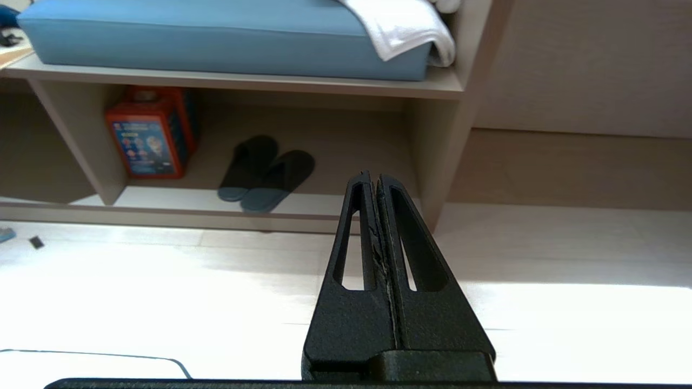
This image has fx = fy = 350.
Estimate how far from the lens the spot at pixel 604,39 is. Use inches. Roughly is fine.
43

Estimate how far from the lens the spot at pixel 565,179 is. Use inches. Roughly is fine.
45

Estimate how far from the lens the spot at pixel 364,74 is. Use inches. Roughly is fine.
26

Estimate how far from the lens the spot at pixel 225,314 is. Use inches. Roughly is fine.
30

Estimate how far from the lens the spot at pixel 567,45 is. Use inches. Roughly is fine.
43

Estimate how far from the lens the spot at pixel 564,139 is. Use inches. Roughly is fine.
51

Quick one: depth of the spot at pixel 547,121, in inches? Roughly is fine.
51

